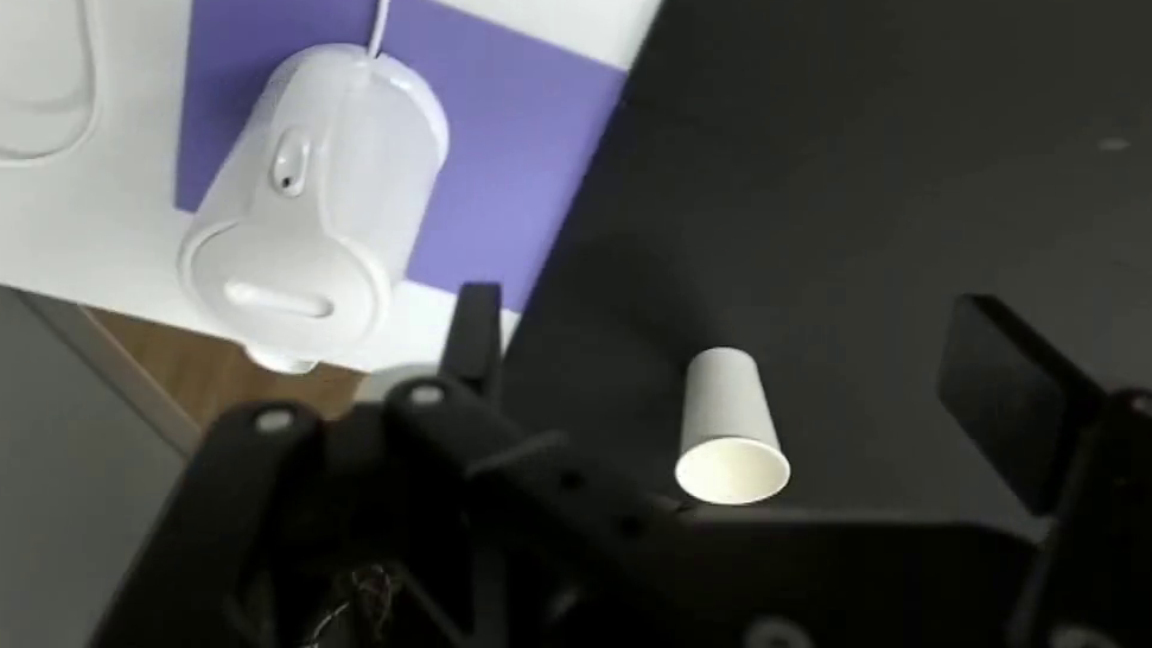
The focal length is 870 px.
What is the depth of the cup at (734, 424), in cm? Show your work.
Real span ≈ 7.8 cm
Endpoints: (678, 443), (770, 413)
Span in the image = √((770 - 678)² + (443 - 413)²) = 97 px
Distance = focal length × real span / span in the image = 870 × 7.8 / 97 = 70.0 cm
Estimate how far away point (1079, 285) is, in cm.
69.0
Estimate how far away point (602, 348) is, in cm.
77.1
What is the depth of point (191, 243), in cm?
48.4
